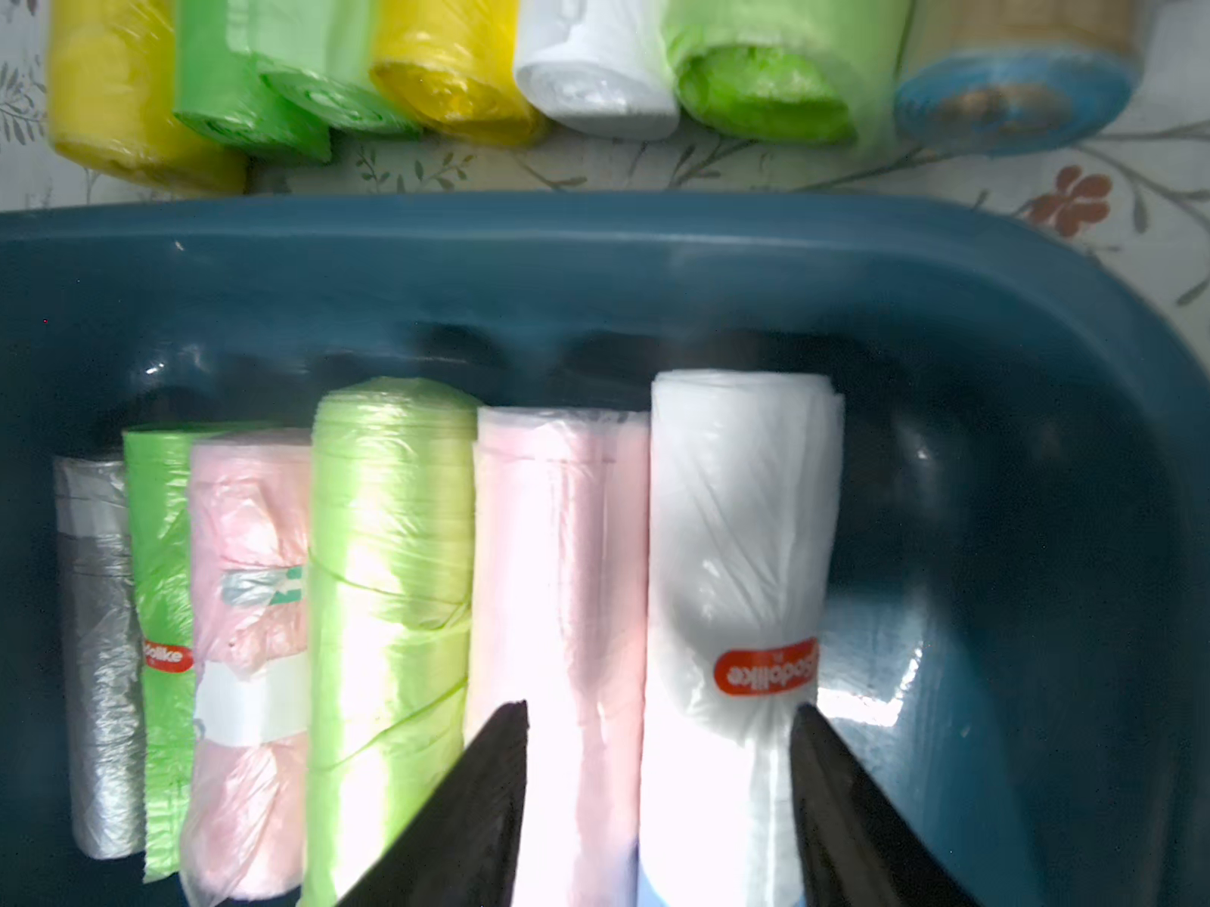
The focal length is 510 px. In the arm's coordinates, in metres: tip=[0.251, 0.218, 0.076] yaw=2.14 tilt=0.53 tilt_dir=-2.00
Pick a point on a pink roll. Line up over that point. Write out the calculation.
Pink roll: at (560, 558)
Where the gripper would land: (695, 679)
Offset right in the image ≈ -0.032 m
Offset up in the image ≈ 0.024 m
Image right, in the arm's axes = (cos(yaw), sin(yaw)) = (cos(2.14), sin(2.14)) = (-0.539, 0.842)
Image up, in the arm's axes = (-sin(yaw), cos(yaw)) = (-0.842, -0.539)
Move = offset right * image right + offset up * image up = -0.032 * (-0.539, 0.842) + 0.024 * (-0.842, -0.539) = (-0.003, -0.040) m
New position = tip + move = (0.251, 0.218) + (-0.003, -0.040) = (0.248, 0.178) m
Distance to move = sqrt((-0.003)^2 + (-0.040)^2) = 0.040 m
Lined up before the move (within 0.02 m)? 0.040 >= 0.02, so no
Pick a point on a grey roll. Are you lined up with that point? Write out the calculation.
Grey roll: at (97, 577)
Where the gripper would land: (695, 679)
Offset right in the image ≈ -0.225 m
Offset up in the image ≈ 0.001 m
Image right, in the arm's axes = (cos(yaw), sin(yaw)) = (cos(2.14), sin(2.14)) = (-0.539, 0.842)
Image up, in the arm's axes = (-sin(yaw), cos(yaw)) = (-0.842, -0.539)
Move = offset right * image right + offset up * image up = -0.225 * (-0.539, 0.842) + 0.001 * (-0.842, -0.539) = (0.120, -0.190) m
New position = tip + move = (0.251, 0.218) + (0.120, -0.190) = (0.371, 0.028) m
Distance to move = sqrt(0.120^2 + (-0.190)^2) = 0.225 m
Lined up (within 0.02 m)? 0.225 >= 0.02, so no
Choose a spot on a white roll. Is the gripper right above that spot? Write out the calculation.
White roll: at (747, 429)
Where the gripper would land: (695, 679)
Offset right in the image ≈ 0.011 m
Offset up in the image ≈ 0.053 m
Image right, in the arm's axes = (cos(yaw), sin(yaw)) = (cos(2.14), sin(2.14)) = (-0.539, 0.842)
Image up, in the arm's axes = (-sin(yaw), cos(yaw)) = (-0.842, -0.539)
Move = offset right * image right + offset up * image up = 0.011 * (-0.539, 0.842) + 0.053 * (-0.842, -0.539) = (-0.051, -0.019) m
New position = tip + move = (0.251, 0.218) + (-0.051, -0.019) = (0.200, 0.199) m
Distance to move = sqrt((-0.051)^2 + (-0.019)^2) = 0.054 m
Lined up (within 0.02 m)? 0.054 >= 0.02, so no
